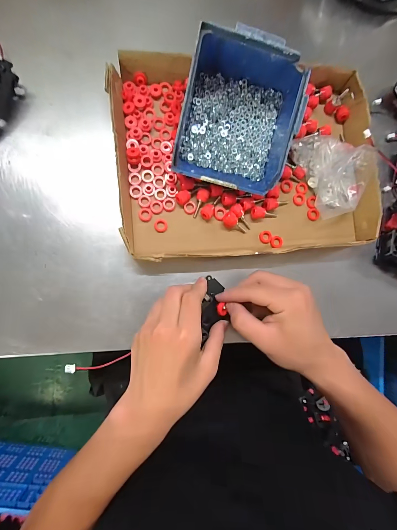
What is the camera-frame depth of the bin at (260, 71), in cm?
28.5
